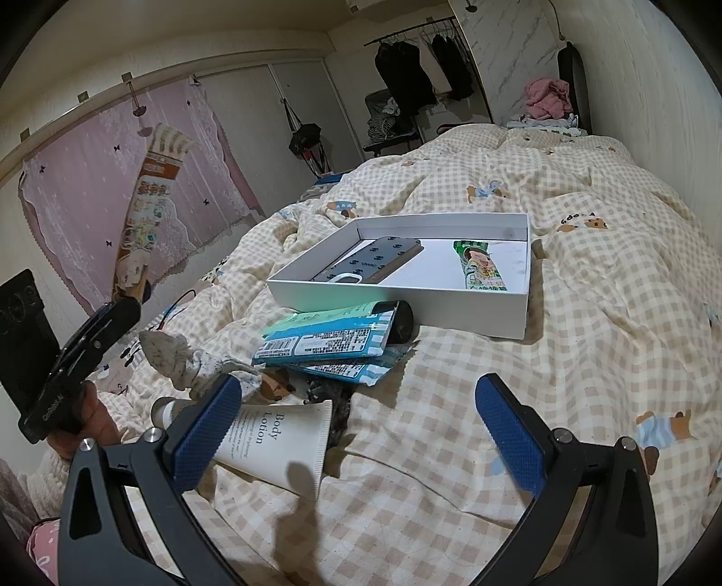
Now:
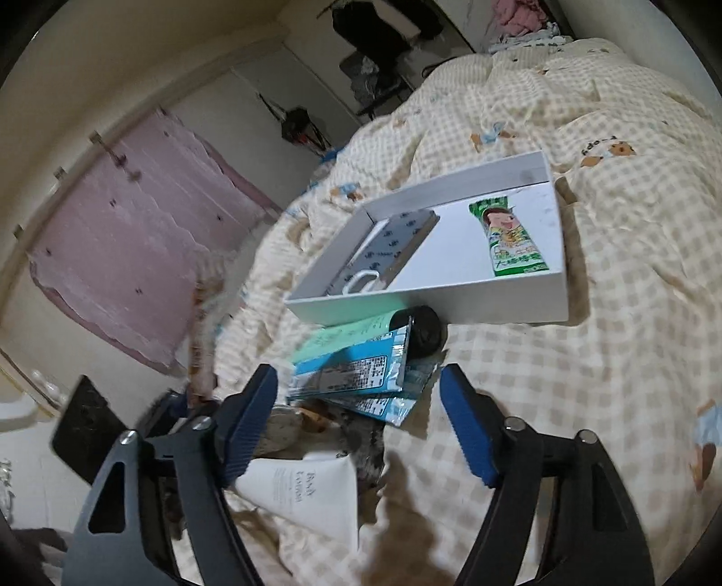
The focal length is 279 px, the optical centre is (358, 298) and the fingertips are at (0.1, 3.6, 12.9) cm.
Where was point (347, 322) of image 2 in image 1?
[325, 310]
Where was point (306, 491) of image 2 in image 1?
[269, 435]
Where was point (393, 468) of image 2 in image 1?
[361, 428]
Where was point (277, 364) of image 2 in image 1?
[245, 334]
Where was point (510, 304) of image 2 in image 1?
[479, 313]
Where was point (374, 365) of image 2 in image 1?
[357, 334]
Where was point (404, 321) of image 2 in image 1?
[388, 307]
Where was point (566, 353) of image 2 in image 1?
[520, 360]
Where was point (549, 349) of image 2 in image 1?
[507, 354]
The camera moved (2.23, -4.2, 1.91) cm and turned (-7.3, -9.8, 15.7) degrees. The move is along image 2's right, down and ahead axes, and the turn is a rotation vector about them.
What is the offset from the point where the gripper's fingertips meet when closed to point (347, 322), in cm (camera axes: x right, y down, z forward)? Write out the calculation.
Match in image 1: (325, 310)
Lens distortion: small
With the camera's turn undone = (325, 310) rotated by (7.3, 9.8, -15.7) degrees = (372, 277)
Disparity in y = 277 - 322 = -45 px
Pixels from centre = 277 - 298 = -21 px
Depth = (focal length × move down - pixels from centre × move ahead) / disparity = (279 × (-4.2) - (-21) × 1.91) / (-45) = (-1171.8 - (-40.11)) / (-45) = -1131.69 / (-45) = 25.1 cm
Right of the camera = (x - centre x) × depth / focal length = (347 - 358) × 25.1 / 279 = -1.0 cm
Down from the camera = (y - centre y) × depth / focal length = (322 - 298) × 25.1 / 279 = 2.2 cm
Offset = (right, down, depth) - fingertips = (-1.0, 2.2, 25.1) - (0.1, 3.6, 12.9) = (-1.1, -1.4, 12.2) cm
Is that point where the fingertips would close? no
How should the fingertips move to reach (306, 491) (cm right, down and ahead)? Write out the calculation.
Match in image 1: (269, 435)
Lens distortion: too large to triangulate
Depth by eye ≈ 12.4 cm
Right of the camera ≈ -2.9 cm
Down from the camera ≈ 10.7 cm
Offset = (right, down, depth) - fingertips = (-2.9, 10.7, 12.4) - (0.1, 3.6, 12.9) = (-3.0, 7.1, -0.5) cm
Is that point where the fingertips would close? no
